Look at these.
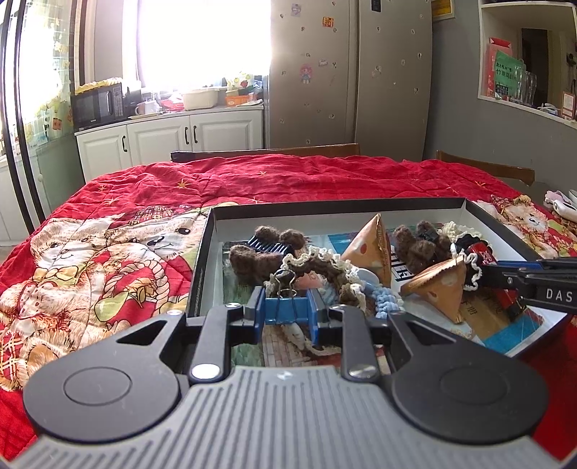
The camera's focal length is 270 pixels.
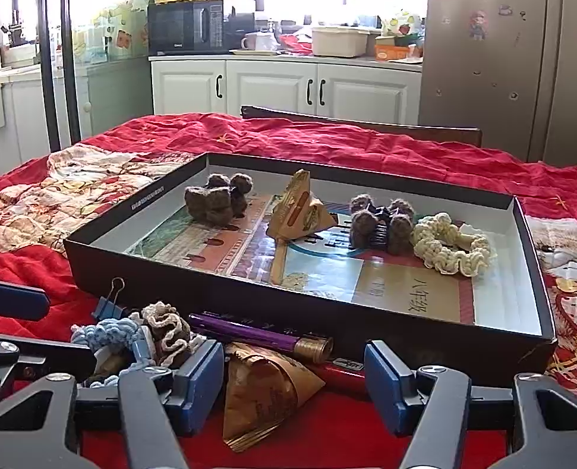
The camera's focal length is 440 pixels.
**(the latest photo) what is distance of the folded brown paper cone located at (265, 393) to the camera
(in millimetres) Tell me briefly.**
Approximately 187 mm.

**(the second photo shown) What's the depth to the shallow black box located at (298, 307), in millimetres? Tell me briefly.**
234 mm.

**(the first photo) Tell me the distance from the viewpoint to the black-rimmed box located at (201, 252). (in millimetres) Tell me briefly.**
196 mm, roughly.

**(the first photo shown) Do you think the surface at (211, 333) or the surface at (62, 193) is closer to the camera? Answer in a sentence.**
The surface at (211, 333) sits closer.

